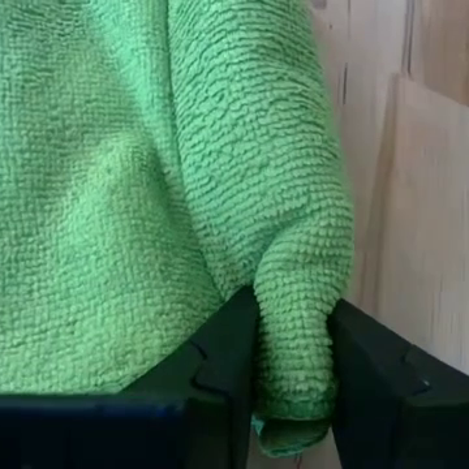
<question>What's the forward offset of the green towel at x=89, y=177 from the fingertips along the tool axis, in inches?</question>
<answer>0.4 inches</answer>
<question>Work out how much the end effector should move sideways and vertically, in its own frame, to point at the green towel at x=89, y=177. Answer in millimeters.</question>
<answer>Left by 53 millimeters, then up by 33 millimeters</answer>
